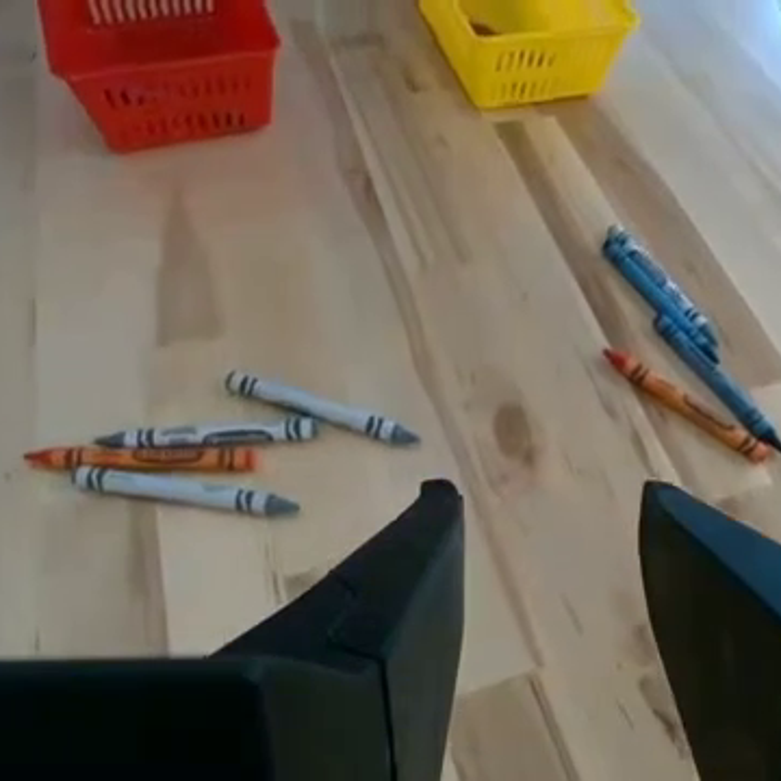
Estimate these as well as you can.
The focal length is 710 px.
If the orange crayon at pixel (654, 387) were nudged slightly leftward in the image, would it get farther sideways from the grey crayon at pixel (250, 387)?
No.

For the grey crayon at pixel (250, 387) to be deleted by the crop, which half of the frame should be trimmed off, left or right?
Left.

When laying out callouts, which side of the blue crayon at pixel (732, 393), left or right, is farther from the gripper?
Right.

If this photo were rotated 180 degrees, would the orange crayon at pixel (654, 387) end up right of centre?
No.

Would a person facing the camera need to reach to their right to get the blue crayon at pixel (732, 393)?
No.

